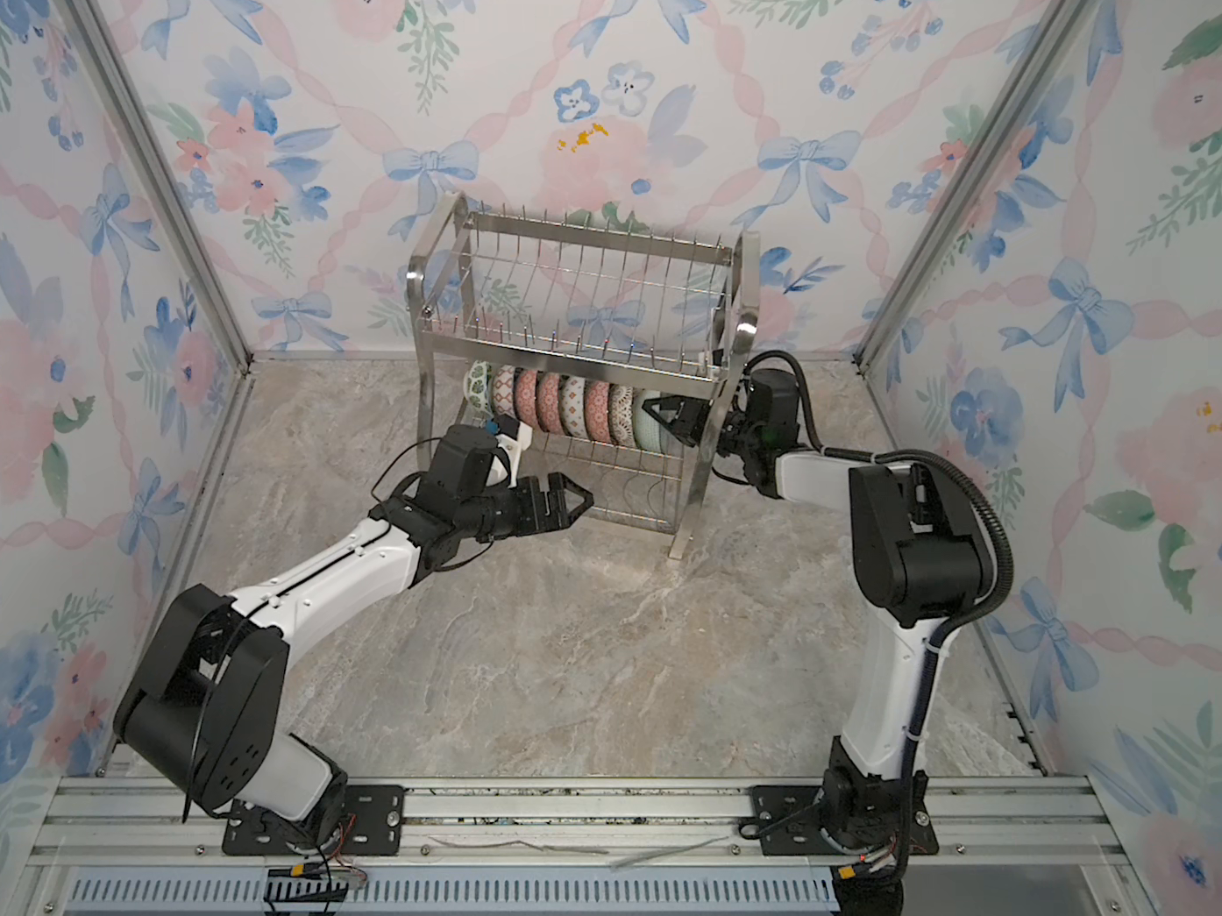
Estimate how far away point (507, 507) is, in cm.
74.6
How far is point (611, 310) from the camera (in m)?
1.204
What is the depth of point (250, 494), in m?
1.041
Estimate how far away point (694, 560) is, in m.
0.971
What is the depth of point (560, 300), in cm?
111.2
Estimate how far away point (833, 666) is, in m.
0.871
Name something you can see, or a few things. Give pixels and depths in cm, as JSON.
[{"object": "steel two-tier dish rack", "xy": [614, 347], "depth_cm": 127.0}, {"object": "green leaf pattern bowl", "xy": [477, 410], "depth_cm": 104.2}, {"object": "mint green bowl", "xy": [650, 434], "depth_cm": 99.1}, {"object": "maroon patterned white bowl", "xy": [621, 395], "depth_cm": 100.6}, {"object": "black floral bowl", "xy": [598, 418], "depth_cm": 99.9}, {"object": "black floral bowl", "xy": [526, 383], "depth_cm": 102.3}]
